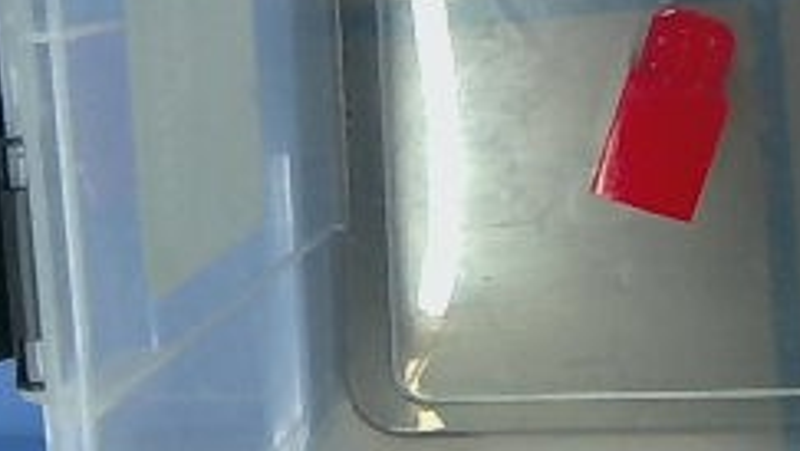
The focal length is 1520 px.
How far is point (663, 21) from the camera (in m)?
0.449
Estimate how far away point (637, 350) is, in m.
0.476
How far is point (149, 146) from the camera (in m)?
0.339
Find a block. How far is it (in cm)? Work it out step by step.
Pixel: (669, 113)
Edges: (641, 209), (705, 15)
Apparent size = √((705 - 641)² + (209 - 15)²) = 204 px
True size ≈ 6.0 cm
Depth = focal length × true size / apparent size = 1520 × 6.0 / 204 = 44.7 cm
